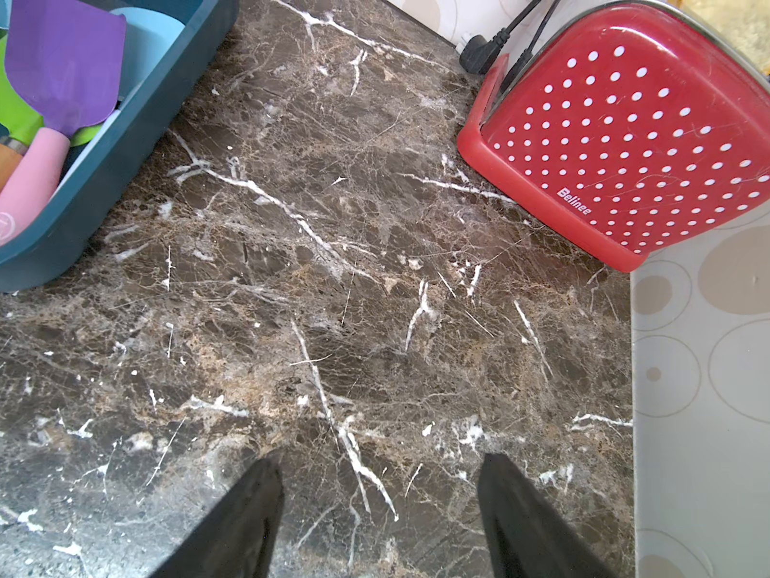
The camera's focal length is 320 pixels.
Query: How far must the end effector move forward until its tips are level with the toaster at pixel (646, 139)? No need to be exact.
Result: 10 inches
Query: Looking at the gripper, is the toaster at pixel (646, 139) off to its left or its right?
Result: Right
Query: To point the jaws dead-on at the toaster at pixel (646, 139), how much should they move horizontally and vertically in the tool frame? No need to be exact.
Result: 9 inches right, 3 inches up
